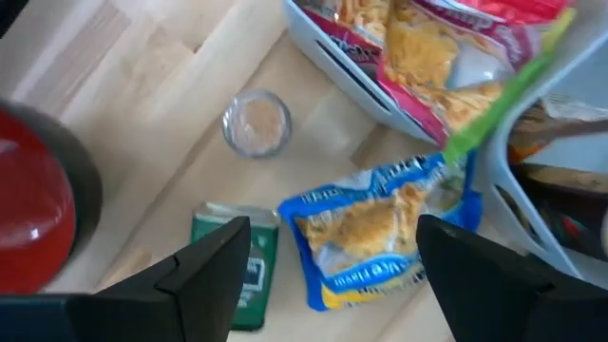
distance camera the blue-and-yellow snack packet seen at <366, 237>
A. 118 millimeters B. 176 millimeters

B. 176 millimeters

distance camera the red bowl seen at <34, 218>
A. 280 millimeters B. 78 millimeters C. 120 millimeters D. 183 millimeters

D. 183 millimeters

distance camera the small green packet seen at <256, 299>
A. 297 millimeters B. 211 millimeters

B. 211 millimeters

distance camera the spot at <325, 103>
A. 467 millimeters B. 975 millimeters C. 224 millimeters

C. 224 millimeters

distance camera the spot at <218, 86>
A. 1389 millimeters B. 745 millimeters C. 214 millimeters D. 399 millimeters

C. 214 millimeters

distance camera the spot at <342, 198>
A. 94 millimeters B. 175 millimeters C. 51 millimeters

B. 175 millimeters

